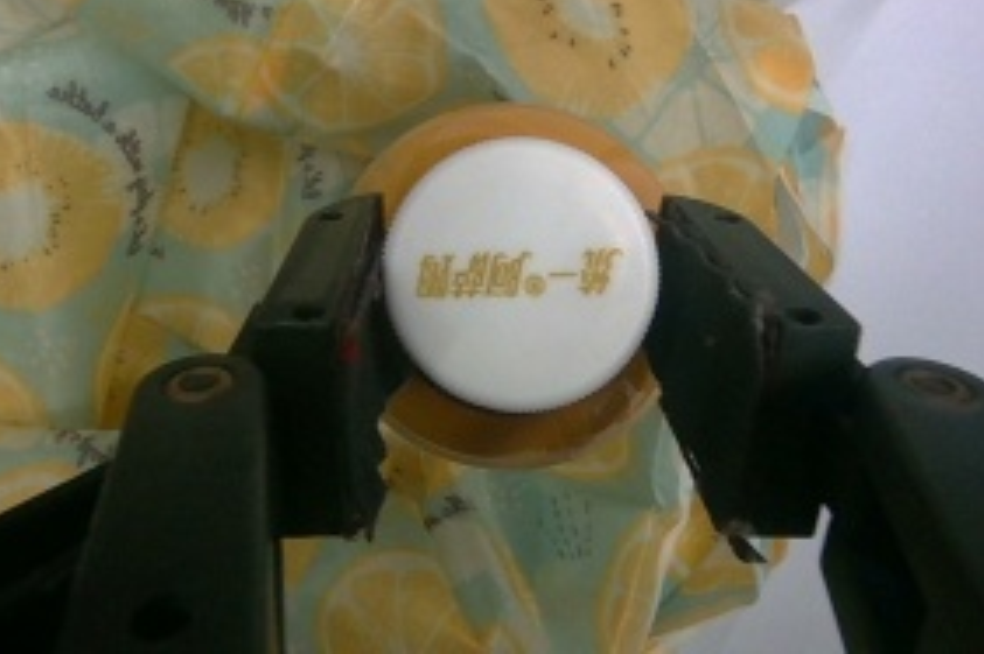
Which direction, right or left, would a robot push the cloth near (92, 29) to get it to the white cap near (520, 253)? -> right
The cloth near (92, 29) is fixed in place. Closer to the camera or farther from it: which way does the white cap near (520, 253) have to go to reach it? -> farther
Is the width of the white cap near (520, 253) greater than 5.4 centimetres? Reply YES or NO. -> NO
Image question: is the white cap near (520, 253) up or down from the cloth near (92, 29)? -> down
